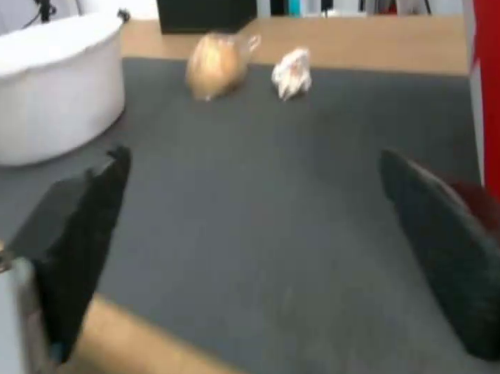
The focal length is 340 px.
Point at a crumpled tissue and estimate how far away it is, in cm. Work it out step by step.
Position in the image: (292, 73)
Edge pixels: (272, 81), (310, 66)
Apparent size = √((310 - 272)² + (81 - 66)²) = 41 px
Real size ≈ 5.3 cm
Distance from the camera = focal length × real size / apparent size = 340 × 5.3 / 41 = 44.0 cm
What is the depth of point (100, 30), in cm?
53.3
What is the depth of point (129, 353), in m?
0.230
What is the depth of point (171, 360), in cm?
22.1
